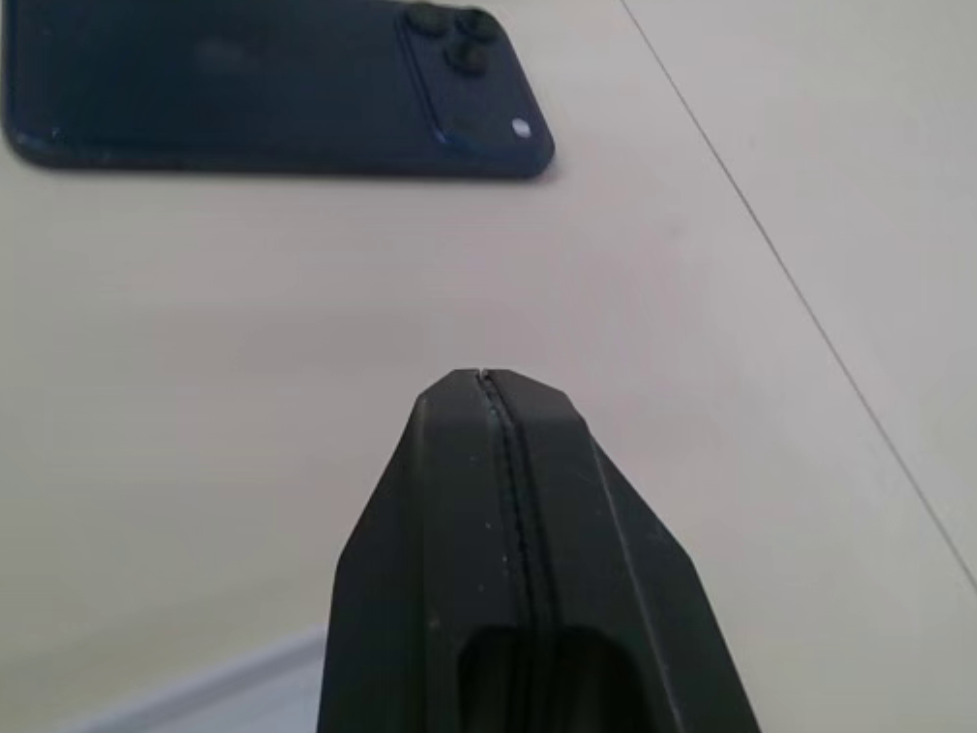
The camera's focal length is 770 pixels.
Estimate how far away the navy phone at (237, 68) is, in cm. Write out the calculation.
Physical size ≈ 15.7 cm
Edge pixels: (2, 63), (522, 75)
Size in pixels = √((522 − 2)² + (75 − 63)²) = 520 px
Distance = focal length × physical size / size in pixels = 770 × 15.7 / 520 = 23.2 cm
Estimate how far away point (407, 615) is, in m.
0.058
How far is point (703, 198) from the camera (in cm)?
27.0
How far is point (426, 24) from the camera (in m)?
0.252
